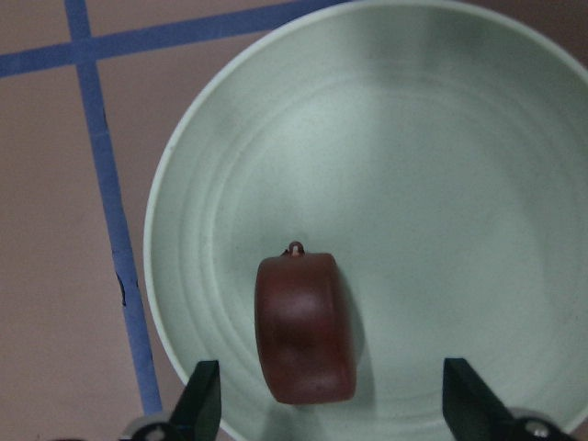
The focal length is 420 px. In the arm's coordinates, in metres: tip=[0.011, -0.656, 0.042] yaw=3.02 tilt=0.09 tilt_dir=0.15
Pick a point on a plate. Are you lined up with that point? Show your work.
Plate: pixel (405, 138)
Going straight down, the gripper lands at: (329, 372)
Offset right in the picture ~ 0.031 m
Offset up in the picture ~ 0.089 m
Picture right, in the arm's axes = (cos(yaw), sin(yaw)) = (cos(3.02), sin(3.02)) = (-0.993, 0.121)
Picture up, in the arm's axes = (-sin(yaw), cos(yaw)) = (-0.121, -0.993)
Move = offset right * picture right + offset up * picture up = 0.031 * (-0.993, 0.121) + 0.089 * (-0.121, -0.993) = (-0.042, -0.085) m
Goal = tip + move = (0.011, -0.656) + (-0.042, -0.085) = (-0.031, -0.741) m
Distance to move = sqrt((-0.042)**2 + (-0.085)**2) = 0.095 m
Lined up (within 0.02 m)? 0.095 >= 0.02, so no
